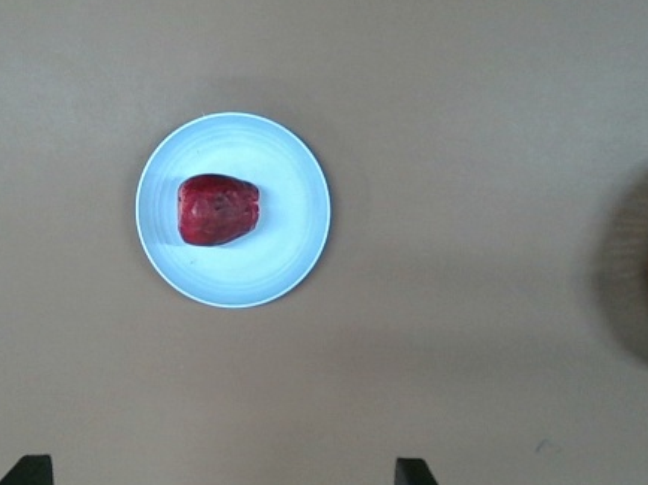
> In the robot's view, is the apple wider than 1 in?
Yep
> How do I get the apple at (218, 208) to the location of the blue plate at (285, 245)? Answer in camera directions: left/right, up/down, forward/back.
Right by 2.6 in, down by 1.3 in, forward by 2.5 in
